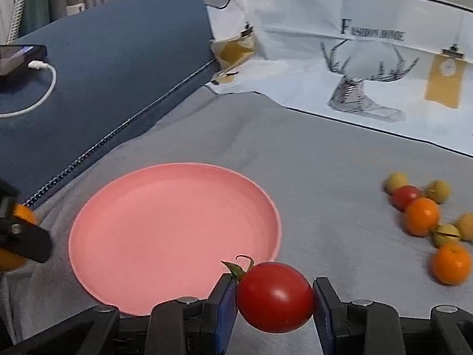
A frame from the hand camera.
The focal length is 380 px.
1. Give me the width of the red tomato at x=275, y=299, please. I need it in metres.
0.027 metres
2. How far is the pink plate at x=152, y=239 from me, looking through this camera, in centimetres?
35.0 centimetres
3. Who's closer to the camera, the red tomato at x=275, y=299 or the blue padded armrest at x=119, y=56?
the red tomato
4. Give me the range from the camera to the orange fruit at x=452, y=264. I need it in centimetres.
31.6 centimetres
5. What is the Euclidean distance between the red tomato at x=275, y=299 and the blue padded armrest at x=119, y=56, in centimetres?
42.2 centimetres
